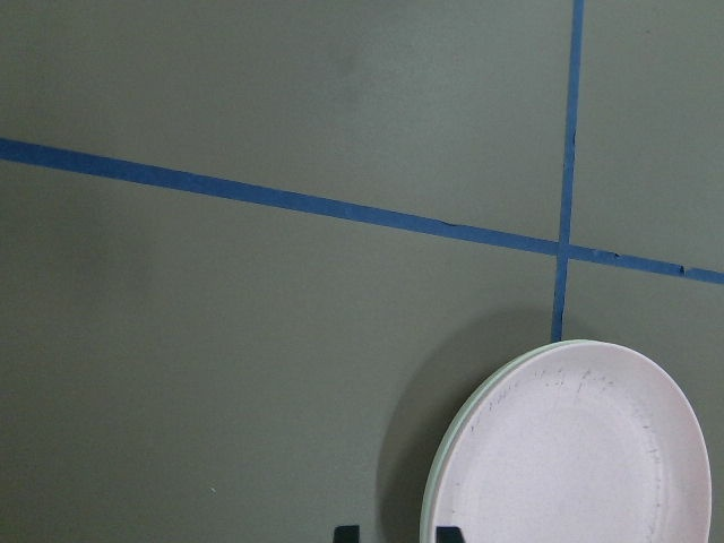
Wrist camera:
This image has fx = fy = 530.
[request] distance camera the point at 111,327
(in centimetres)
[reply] That's 26.3 centimetres.
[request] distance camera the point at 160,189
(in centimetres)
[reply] That's 27.3 centimetres.
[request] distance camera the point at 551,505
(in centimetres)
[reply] That's 35.1 centimetres.
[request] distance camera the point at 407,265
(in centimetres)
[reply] That's 32.8 centimetres.
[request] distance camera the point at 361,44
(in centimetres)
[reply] That's 31.9 centimetres.
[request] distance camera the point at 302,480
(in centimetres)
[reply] That's 29.9 centimetres.
